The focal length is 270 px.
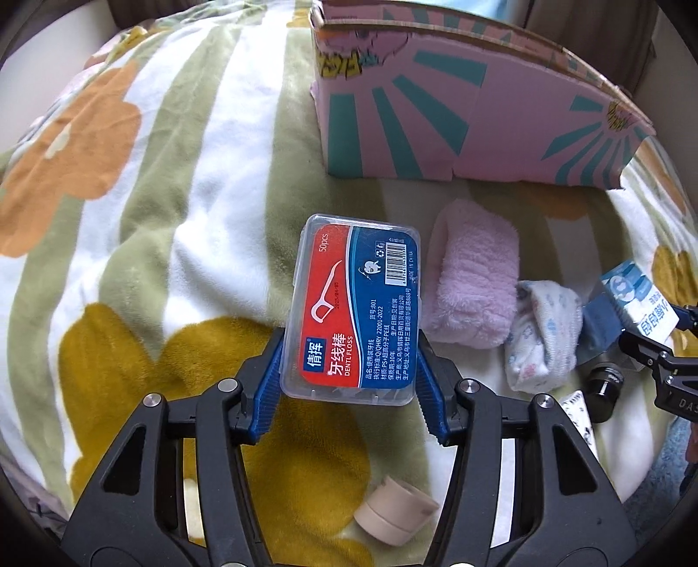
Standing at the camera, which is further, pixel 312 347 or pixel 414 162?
pixel 414 162

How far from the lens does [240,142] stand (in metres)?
0.195

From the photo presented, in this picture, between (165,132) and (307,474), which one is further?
(165,132)

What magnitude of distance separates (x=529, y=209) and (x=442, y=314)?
122 millimetres

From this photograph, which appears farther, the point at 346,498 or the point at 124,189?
the point at 124,189

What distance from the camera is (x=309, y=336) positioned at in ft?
0.333

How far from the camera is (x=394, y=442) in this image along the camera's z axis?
0.414ft

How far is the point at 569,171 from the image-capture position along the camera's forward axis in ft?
0.529

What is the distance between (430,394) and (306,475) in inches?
3.63

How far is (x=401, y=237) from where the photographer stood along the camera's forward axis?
0.116 meters

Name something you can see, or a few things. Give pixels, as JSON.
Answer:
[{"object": "patterned sock", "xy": [545, 336]}, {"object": "beige tape roll", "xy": [395, 510]}, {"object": "pink rolled towel", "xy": [473, 275]}, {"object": "clear dental floss box", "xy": [356, 305]}]

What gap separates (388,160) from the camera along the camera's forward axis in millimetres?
165

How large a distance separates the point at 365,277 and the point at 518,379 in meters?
0.108

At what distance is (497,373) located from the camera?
0.138 metres

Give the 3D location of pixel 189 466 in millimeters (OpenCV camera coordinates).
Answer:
(-94, 114, 106)

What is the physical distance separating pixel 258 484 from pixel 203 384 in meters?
0.065

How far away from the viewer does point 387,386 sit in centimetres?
9.6

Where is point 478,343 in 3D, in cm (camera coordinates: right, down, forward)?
(7.3, 4.0, 13.6)
